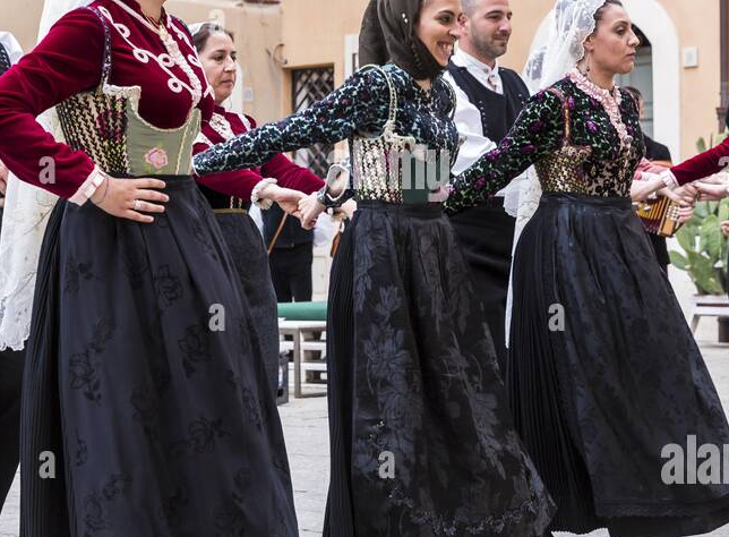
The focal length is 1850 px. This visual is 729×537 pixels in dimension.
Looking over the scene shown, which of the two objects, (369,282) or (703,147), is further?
(703,147)

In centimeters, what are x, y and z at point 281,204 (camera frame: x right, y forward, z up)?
(-25, 544, 19)

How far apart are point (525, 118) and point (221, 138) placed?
1019mm

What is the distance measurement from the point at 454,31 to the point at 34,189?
1.38 metres

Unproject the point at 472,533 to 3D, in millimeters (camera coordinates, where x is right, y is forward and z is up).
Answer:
(297, 5090, -726)

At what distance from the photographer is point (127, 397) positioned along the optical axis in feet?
12.9

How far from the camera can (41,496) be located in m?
4.03

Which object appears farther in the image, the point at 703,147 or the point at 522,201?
the point at 703,147

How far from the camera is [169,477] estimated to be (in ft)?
13.0

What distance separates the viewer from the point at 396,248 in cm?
521

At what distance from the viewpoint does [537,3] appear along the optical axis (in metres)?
17.9

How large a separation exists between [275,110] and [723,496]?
50.1ft

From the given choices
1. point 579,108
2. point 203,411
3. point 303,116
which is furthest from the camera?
point 579,108

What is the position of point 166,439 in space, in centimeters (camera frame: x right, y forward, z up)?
(-42, 398, -37)

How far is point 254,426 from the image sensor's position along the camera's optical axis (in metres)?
4.03

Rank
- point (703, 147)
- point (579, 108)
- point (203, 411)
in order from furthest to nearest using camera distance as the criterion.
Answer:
1. point (703, 147)
2. point (579, 108)
3. point (203, 411)

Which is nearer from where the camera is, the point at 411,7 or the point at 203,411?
the point at 203,411

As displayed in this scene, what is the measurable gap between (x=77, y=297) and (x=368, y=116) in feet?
4.67

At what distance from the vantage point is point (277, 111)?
20.8 meters

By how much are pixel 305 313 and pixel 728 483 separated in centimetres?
693

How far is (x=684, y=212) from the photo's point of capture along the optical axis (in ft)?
23.3

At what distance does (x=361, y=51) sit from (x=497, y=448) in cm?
124

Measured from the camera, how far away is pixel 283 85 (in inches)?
816
